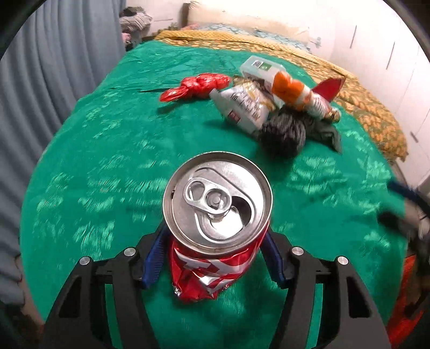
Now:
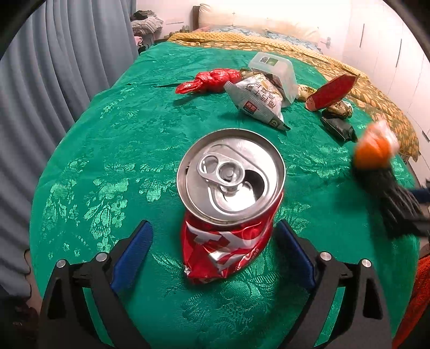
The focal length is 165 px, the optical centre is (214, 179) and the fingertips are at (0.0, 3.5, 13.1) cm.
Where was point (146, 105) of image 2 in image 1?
[130, 113]
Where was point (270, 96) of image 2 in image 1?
[256, 106]
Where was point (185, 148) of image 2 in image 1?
[170, 164]
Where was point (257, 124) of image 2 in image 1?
[241, 135]
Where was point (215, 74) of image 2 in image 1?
[202, 80]
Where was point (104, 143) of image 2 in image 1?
[88, 156]
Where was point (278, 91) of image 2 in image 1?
[266, 99]
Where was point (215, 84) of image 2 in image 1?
[201, 90]
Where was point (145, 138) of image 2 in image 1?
[129, 151]
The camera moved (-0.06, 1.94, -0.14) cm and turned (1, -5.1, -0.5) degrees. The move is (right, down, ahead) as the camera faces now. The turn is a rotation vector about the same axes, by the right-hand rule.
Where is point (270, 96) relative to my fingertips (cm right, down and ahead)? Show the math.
Match in image 1: (256, 106)
Lens distortion: too large to triangulate
Depth: about 17.7 cm
Right of the camera: about 6.9 cm
Down from the camera: about -10.3 cm
Offset = (right, down, depth) - fingertips = (6.9, -10.3, 17.7) - (0.0, 3.5, 13.1) = (6.9, -13.8, 4.6) cm
If I closed now, would that point be between the fingertips? no
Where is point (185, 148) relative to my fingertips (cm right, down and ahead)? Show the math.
Match in image 1: (170, 164)
Lens distortion: small
Corrected for the turn = (170, 164) rotated by (-1, 5.1, 0.5) degrees = (186, 167)
Parallax in y = 167 - 148 = 19 px
Pixels from centre = 167 - 179 = -12 px
Depth = (focal length * move down - pixels from centre * move ahead) / parallax = (165 * 1.94 - (-12) * (-0.14)) / 19 = (320.1 - 1.68) / 19 = 318.42 / 19 = 16.8 cm
Right of the camera = (x - centre x) * depth / focal length = (185 - 214) * 16.8 / 165 = -3.0 cm
Down from the camera = (y - centre y) * depth / focal length = (148 - 179) * 16.8 / 165 = -3.2 cm
Offset = (right, down, depth) - fingertips = (-3.0, -3.2, 16.8) - (0.0, 3.5, 13.1) = (-3.0, -6.7, 3.7) cm
If I closed now, would that point be between the fingertips? no
